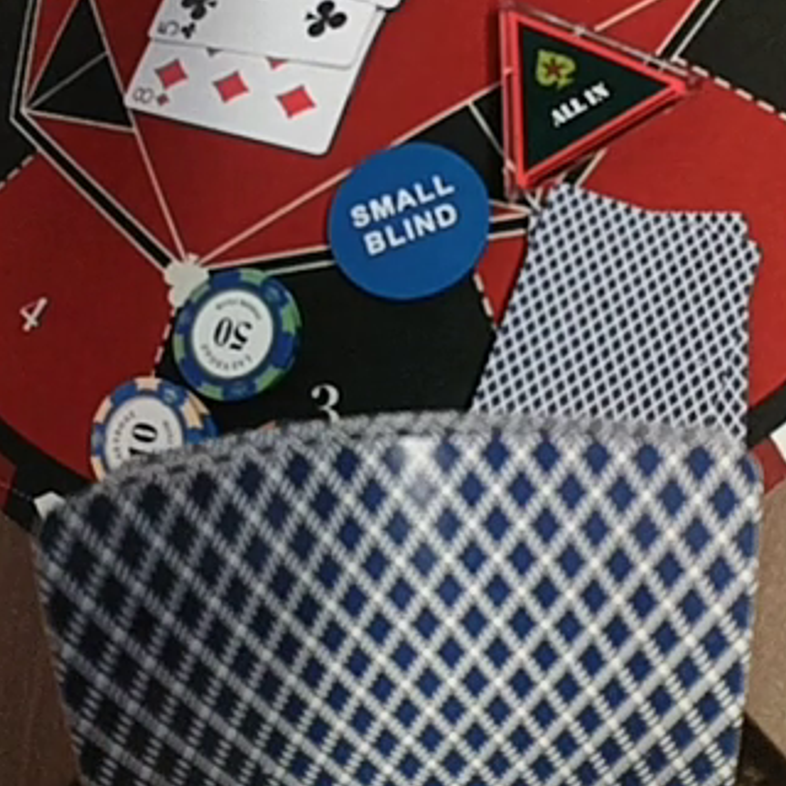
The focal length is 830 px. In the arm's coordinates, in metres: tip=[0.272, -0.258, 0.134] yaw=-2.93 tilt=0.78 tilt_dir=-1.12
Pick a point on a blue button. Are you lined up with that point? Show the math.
Blue button: pixel (413, 212)
Where the gripper would land if it went straight down: (441, 702)
Offset right in the image ≈ -0.036 m
Offset up in the image ≈ 0.114 m
Image right, in the arm's axes = (cos(yaw), sin(yaw)) = (cos(-2.93), sin(-2.93)) = (-0.978, -0.210)
Image up, in the arm's axes = (-sin(yaw), cos(yaw)) = (0.210, -0.978)
Move = offset right × image right + offset up × image up = -0.036 × (-0.978, -0.210) + 0.114 × (0.210, -0.978) = (0.059, -0.104) m
Target = tip + move = (0.272, -0.258) + (0.059, -0.104) = (0.331, -0.362) m
Length of the move = √(0.059² + (-0.104)²) = 0.120 m
Lined up (within 0.02 m)? 0.120 ≥ 0.02, so no
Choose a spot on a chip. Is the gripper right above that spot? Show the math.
Chip: pixel (239, 327)
Where the gripper would land if it went straight down: (441, 702)
Offset right in the image ≈ -0.087 m
Offset up in the image ≈ 0.081 m
Image right, in the arm's axes = (cos(yaw), sin(yaw)) = (cos(-2.93), sin(-2.93)) = (-0.978, -0.210)
Image up, in the arm's axes = (-sin(yaw), cos(yaw)) = (0.210, -0.978)
Move = offset right × image right + offset up × image up = -0.087 × (-0.978, -0.210) + 0.081 × (0.210, -0.978) = (0.102, -0.061) m
Target = tip + move = (0.272, -0.258) + (0.102, -0.061) = (0.374, -0.319) m
Length of the move = √(0.102² + (-0.061)²) = 0.119 m
Lined up (within 0.02 m)? 0.119 ≥ 0.02, so no
